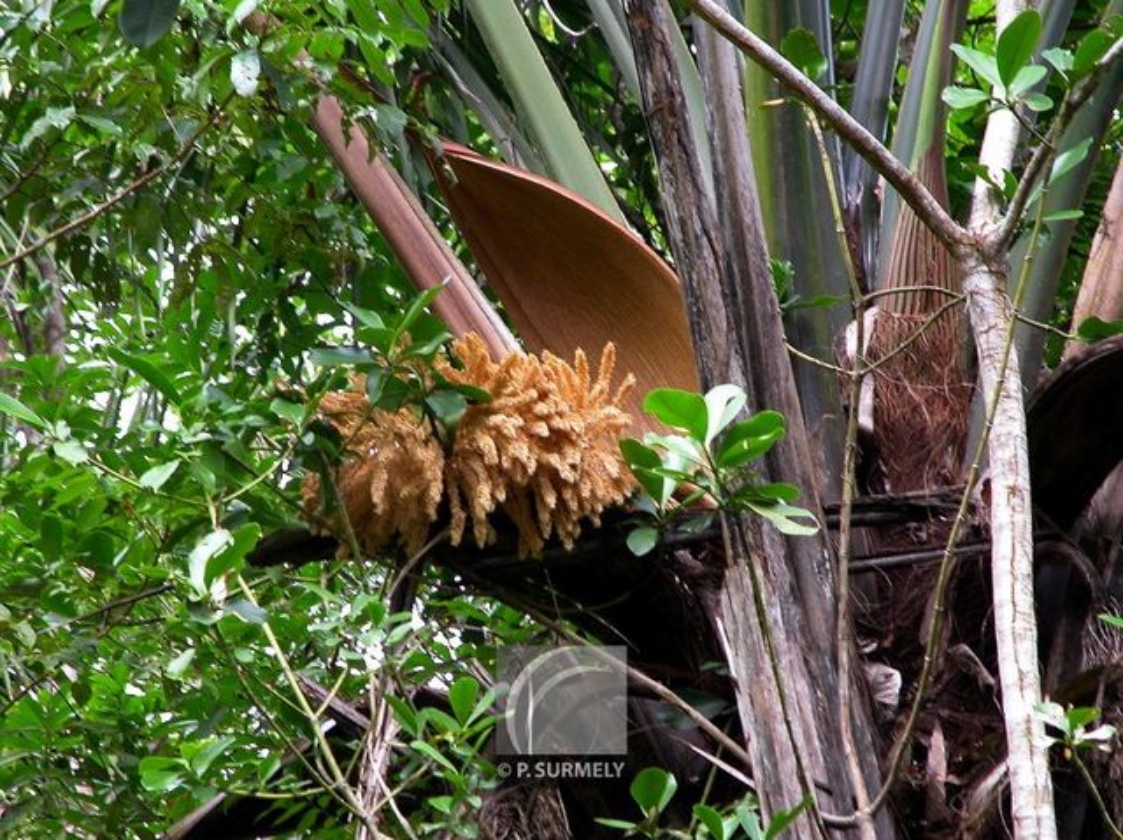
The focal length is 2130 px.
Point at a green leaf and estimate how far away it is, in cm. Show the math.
Pixel: (1016, 44)
Endpoints: (1002, 83), (1032, 9)
Size in pixels = sqrt((1032 - 1002)^2 + (83 - 9)^2) = 80 px
Real size: about 15.6 cm
Depth = focal length * real size / size in pixels = 2130 * 15.6 / 80 = 415.4 cm
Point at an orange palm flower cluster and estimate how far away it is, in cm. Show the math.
Pixel: (486, 456)
Endpoints: (304, 488), (627, 425)
Size in pixels = sqrt((627 - 304)^2 + (488 - 425)^2) = 329 px
Real size: about 72.0 cm
Depth = focal length * real size / size in pixels = 2130 * 72.0 / 329 = 466.1 cm
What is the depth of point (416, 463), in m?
4.647
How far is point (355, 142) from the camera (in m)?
5.329
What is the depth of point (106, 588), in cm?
530.2
